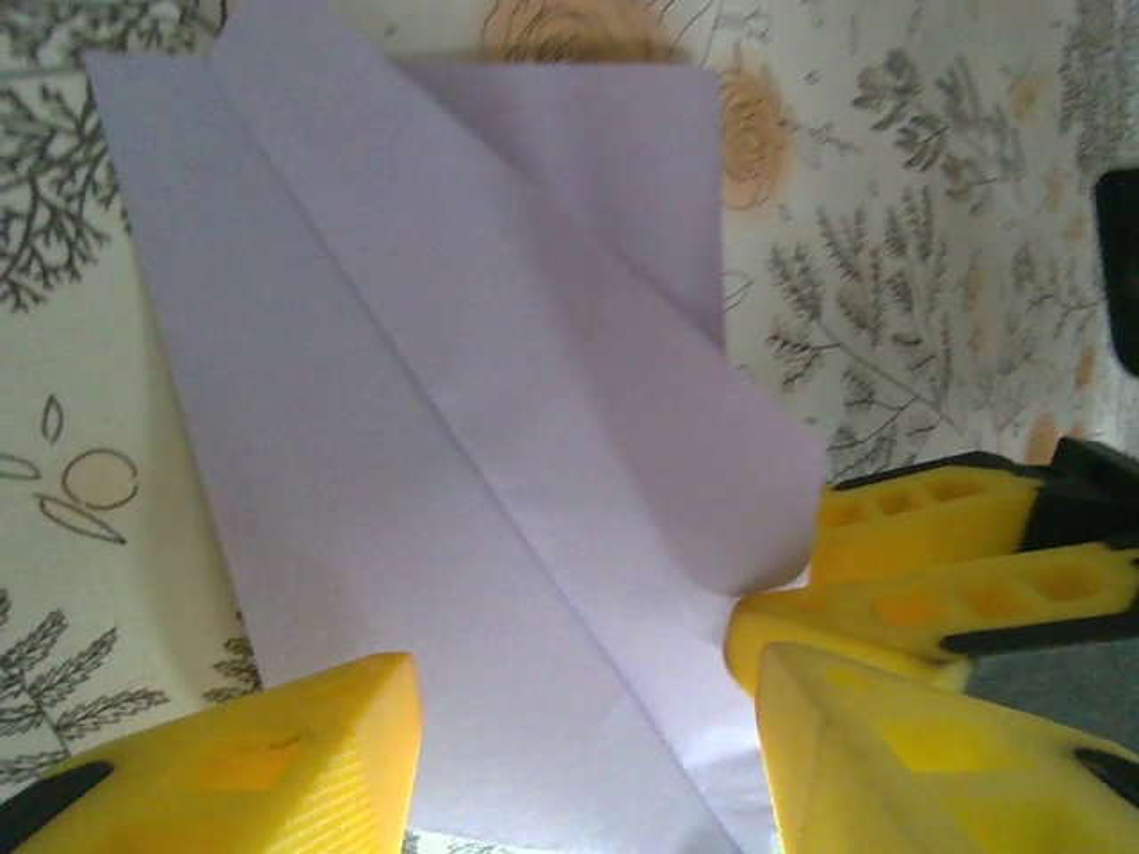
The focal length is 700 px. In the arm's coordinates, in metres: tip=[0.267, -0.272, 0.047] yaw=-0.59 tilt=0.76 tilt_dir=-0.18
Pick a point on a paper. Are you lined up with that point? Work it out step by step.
Paper: at (481, 461)
Spot straight below the gripper: (471, 612)
Gap right in the image ≈ 0.003 m
Gap up in the image ≈ 0.025 m
Image right, in the arm's axes = (cos(yaw), sin(yaw)) = (cos(-0.59), sin(-0.59)) = (0.831, -0.556)
Image up, in the arm's axes = (-sin(yaw), cos(yaw)) = (0.556, 0.831)
Move = gap right × image right + gap up × image up = 0.003 × (0.831, -0.556) + 0.025 × (0.556, 0.831) = (0.016, 0.019) m
New position = tip + move = (0.267, -0.272) + (0.016, 0.019) = (0.283, -0.253) m
Length of the move = √(0.016² + 0.019²) = 0.025 m
Lined up (within 0.02 m)? 0.025 ≥ 0.02, so no
